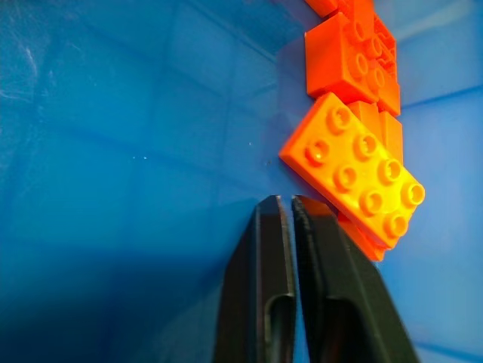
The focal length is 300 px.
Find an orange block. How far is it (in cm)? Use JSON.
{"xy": [330, 150], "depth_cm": 11.1}
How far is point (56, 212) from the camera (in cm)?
7.1
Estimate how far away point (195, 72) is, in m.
0.102
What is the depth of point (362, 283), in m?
0.062
